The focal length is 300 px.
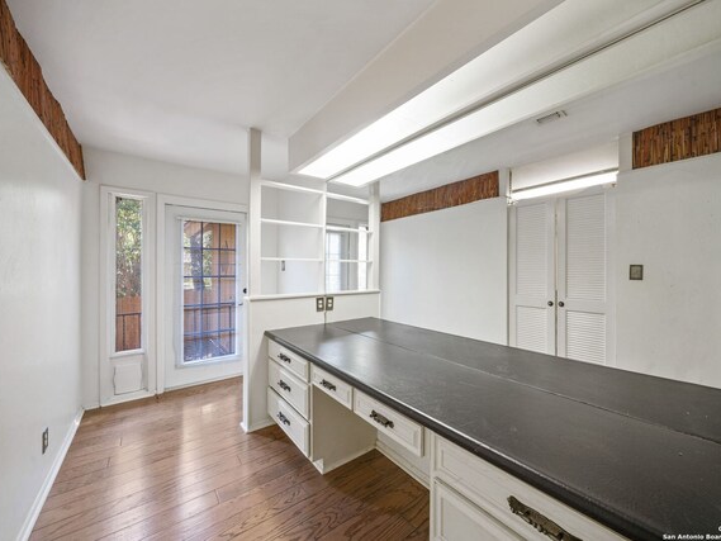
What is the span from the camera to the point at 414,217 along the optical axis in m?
4.06

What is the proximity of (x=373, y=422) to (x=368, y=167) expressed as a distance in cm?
171

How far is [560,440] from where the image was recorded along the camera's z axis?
799 mm

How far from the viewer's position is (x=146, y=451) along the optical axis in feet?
6.92

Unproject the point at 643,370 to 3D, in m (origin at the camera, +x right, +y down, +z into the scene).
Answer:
(2.11, 0.75, 2.16)

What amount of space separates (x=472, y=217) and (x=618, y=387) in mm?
2442

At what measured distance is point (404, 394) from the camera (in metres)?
1.13

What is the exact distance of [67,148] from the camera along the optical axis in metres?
2.22

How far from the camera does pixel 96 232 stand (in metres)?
2.79

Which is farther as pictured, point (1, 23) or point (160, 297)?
point (160, 297)

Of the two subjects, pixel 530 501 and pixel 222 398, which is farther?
pixel 222 398

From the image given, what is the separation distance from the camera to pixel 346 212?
4.35m

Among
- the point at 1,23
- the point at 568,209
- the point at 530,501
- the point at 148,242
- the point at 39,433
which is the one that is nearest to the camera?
the point at 530,501

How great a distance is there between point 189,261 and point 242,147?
1.42 metres

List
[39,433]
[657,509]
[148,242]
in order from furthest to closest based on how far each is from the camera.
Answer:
1. [148,242]
2. [39,433]
3. [657,509]

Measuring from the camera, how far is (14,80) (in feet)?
4.41

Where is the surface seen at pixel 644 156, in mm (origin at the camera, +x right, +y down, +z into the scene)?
(2133, -855, 2174)

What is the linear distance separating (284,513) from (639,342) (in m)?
2.66

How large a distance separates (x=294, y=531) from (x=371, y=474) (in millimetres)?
574

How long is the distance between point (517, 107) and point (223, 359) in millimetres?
3658

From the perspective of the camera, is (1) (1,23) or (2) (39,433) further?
(2) (39,433)

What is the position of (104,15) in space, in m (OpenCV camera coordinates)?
(-1.10, -1.10, 1.30)

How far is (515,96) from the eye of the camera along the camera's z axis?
1.28 m
